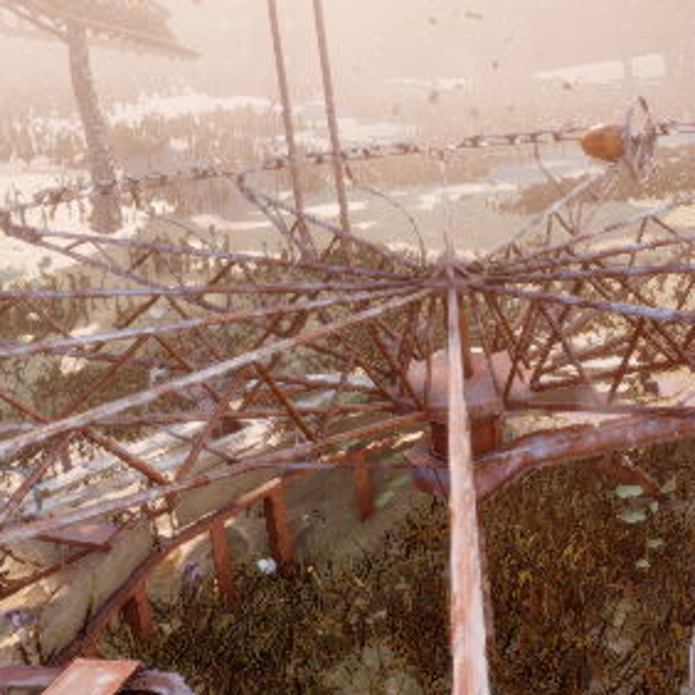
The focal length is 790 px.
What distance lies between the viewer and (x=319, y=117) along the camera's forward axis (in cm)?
4762

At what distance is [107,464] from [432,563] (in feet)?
13.6

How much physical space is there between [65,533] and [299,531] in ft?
9.04

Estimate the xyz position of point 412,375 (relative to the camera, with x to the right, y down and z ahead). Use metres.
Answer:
(0.54, 0.20, 6.22)

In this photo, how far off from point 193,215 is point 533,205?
12.1 metres

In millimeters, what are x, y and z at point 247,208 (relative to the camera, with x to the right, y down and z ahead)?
(-3416, -5191, 29704)

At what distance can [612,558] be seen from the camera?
7548 millimetres

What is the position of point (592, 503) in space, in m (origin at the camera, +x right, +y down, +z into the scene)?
(2.63, 1.64, 8.38)

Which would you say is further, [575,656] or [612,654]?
[612,654]

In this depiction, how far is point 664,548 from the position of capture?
25.8 feet

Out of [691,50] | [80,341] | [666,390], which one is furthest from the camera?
[691,50]

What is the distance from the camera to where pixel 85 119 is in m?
26.1

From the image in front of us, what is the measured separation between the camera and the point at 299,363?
45.5 ft

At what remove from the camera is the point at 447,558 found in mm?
8351

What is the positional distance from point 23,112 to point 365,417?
39629 mm

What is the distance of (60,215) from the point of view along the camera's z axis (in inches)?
1118

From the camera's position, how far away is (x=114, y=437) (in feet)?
46.2

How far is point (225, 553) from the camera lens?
8952 millimetres

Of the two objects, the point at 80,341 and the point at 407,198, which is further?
the point at 407,198

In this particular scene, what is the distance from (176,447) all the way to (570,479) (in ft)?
20.4

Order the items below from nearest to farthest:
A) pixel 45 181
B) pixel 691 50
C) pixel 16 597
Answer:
pixel 16 597
pixel 45 181
pixel 691 50

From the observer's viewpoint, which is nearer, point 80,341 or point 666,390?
point 80,341

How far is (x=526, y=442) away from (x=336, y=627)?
2561 millimetres
